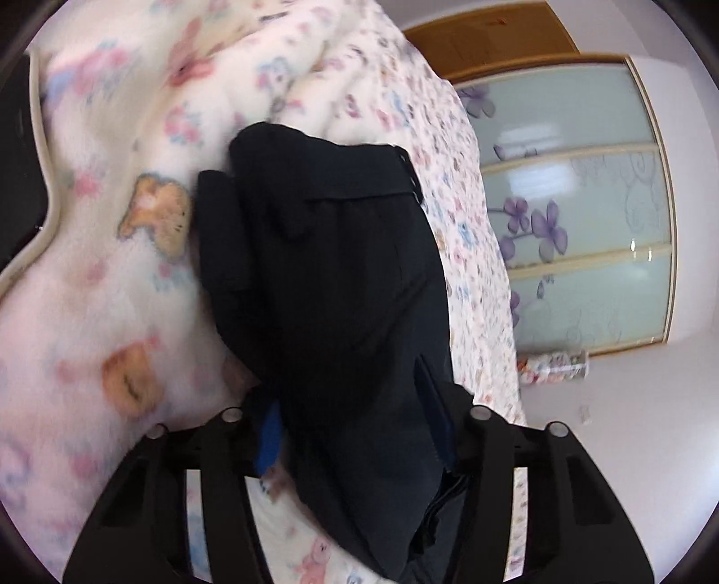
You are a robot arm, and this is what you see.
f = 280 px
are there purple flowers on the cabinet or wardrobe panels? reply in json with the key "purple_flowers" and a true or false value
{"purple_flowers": true}

Looking at this photo, what's the depth of the surface at (x=441, y=409)? A rough figure will do. Spell it out.
eighty-two millimetres

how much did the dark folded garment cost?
can't tell from the photo

More than 25 millimetres between the camera and the fleece bear-print blanket near (x=126, y=270)? True or false?
true

How far back from the lens is the dark navy pants near (x=333, y=288)? A rough figure will do. Spell it out.
one hundred twelve millimetres

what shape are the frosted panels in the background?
they're rectangular.

What is the true 3D distance from the dark navy pants near (x=333, y=288) to the fleece bear-print blanket near (x=126, y=270)? A rough figure will do. Spell it out.
seventy-eight millimetres

